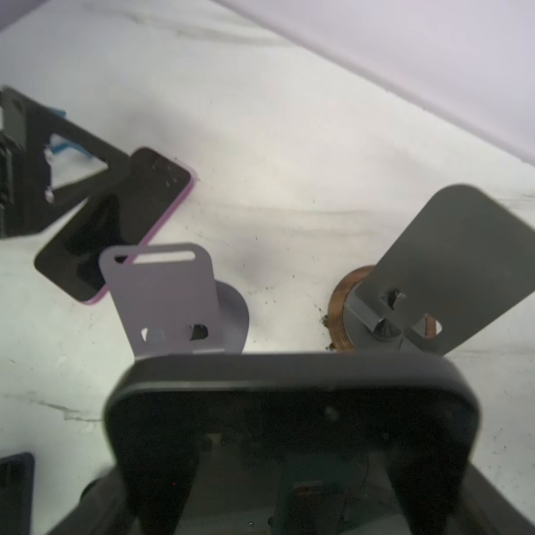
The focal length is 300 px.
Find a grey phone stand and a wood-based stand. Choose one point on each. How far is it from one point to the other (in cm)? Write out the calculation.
Grey phone stand: at (162, 287), depth: about 17.2 cm
Wood-based stand: at (459, 264), depth: about 16.6 cm
Gap across the image: about 16.7 cm
Depth gap = 17.2 - 16.6 = 0.6 cm
Straight-line distance = sqrt(gap across the image^2 + depth gap^2) = sqrt(16.7^2 + 0.6^2) = 16.7 cm
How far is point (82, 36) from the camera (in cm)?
37.6
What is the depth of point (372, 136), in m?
0.341
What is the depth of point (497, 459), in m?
0.231
